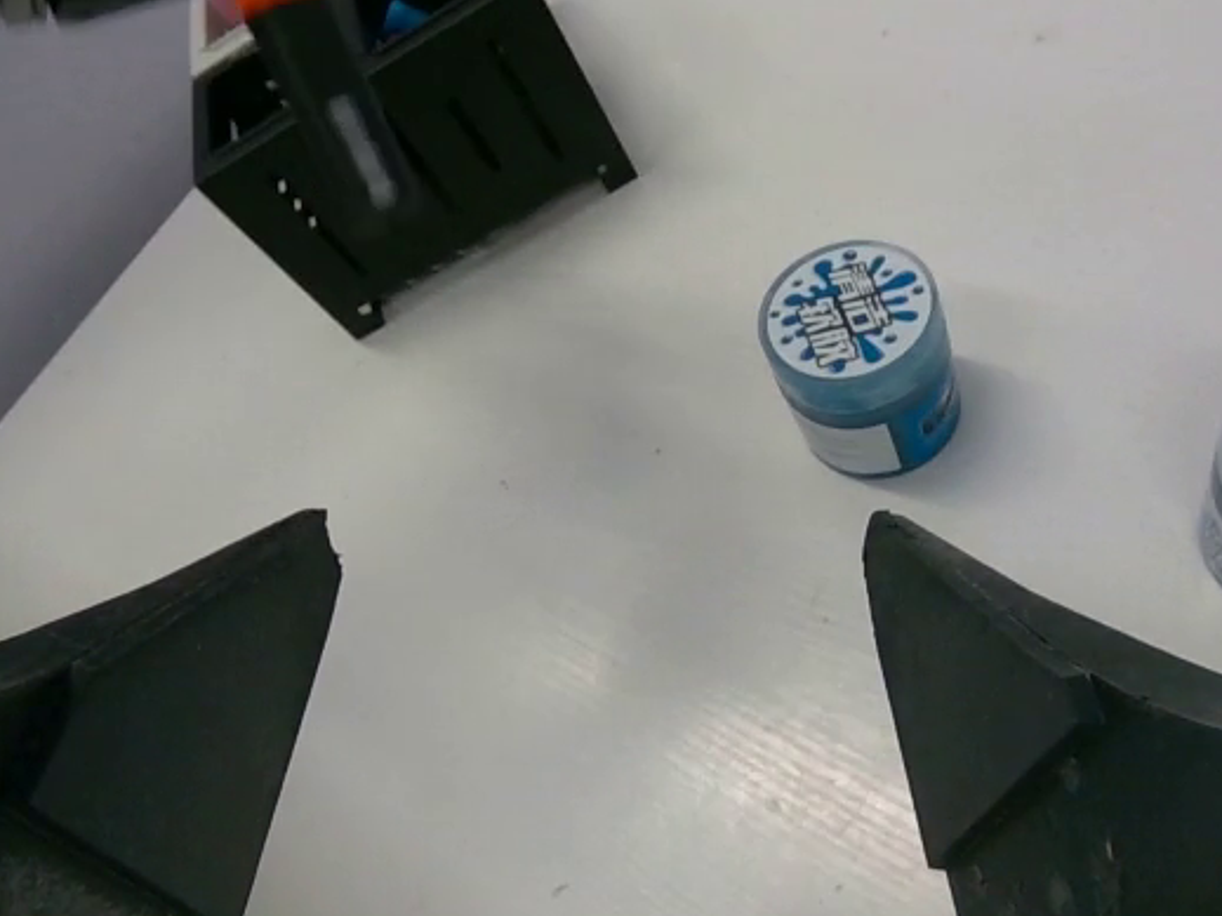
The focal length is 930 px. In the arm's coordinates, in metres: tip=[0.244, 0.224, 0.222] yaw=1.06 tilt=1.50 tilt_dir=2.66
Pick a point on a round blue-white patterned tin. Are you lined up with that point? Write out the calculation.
Round blue-white patterned tin: at (855, 342)
Spot straight below the gripper: (870, 807)
Gap right in the image ≈ 0.029 m
Gap up in the image ≈ 0.132 m
Image right, in the arm's axes = (cos(yaw), sin(yaw)) = (cos(1.06), sin(1.06)) = (0.489, 0.872)
Image up, in the arm's axes = (-sin(yaw), cos(yaw)) = (-0.872, 0.489)
Move = gap right · image right + gap up · image up = 0.029 · (0.489, 0.872) + 0.132 · (-0.872, 0.489) = (-0.101, 0.090) m
Target = tip + move = (0.244, 0.224) + (-0.101, 0.090) = (0.143, 0.314) m
Distance to move = √((-0.101)² + 0.090²) = 0.135 m
Lined up (within 0.02 m)? 0.135 ≥ 0.02, so no
